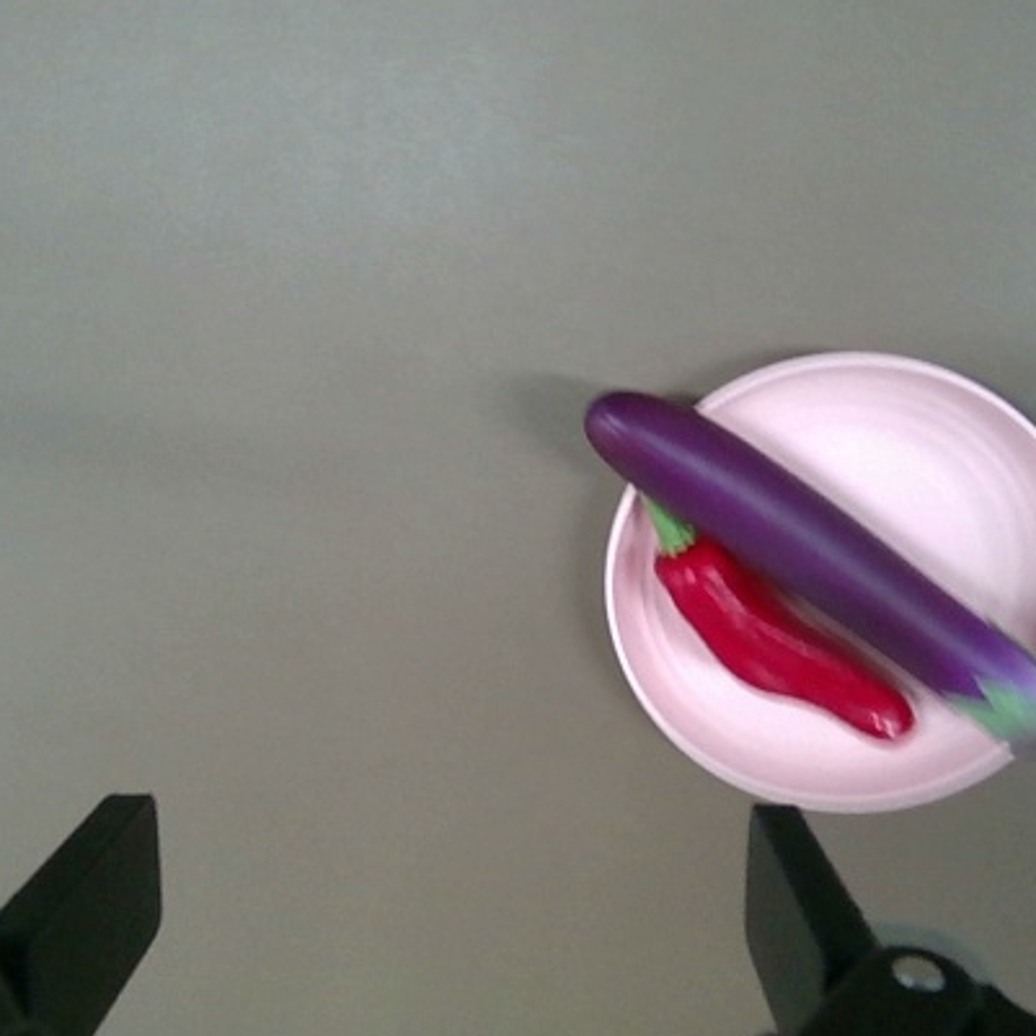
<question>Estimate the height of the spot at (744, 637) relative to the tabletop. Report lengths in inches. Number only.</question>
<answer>2</answer>
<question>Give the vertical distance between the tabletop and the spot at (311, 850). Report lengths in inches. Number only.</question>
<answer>0</answer>
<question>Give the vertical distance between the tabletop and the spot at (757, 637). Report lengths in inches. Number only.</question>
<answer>2</answer>
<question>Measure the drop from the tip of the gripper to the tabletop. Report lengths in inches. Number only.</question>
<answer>12</answer>
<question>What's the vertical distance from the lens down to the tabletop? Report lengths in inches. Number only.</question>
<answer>17</answer>
